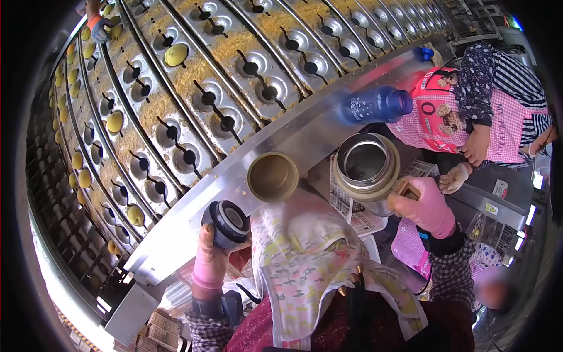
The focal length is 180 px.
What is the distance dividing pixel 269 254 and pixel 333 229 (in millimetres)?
157

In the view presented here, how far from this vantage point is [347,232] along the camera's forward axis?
1.275 ft

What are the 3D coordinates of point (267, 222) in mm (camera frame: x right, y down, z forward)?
(-62, 111, 483)

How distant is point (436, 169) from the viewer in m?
1.214

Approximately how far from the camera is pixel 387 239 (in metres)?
1.514

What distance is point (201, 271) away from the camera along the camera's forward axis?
0.842ft

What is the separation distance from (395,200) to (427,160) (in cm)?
179.9

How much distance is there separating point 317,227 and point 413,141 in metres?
0.684

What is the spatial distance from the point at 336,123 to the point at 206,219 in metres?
0.408

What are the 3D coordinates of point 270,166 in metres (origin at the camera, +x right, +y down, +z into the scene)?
(-0.050, -0.038, 0.459)

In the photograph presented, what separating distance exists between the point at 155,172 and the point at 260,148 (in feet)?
1.055

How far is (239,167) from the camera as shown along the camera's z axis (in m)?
0.469

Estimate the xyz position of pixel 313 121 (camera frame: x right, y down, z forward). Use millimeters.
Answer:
(61, -157, 453)

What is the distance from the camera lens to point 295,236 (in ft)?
1.284

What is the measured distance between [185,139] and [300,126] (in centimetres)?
30.7

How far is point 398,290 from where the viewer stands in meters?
0.191

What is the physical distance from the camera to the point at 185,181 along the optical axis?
1.452 ft

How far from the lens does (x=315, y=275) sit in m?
0.228
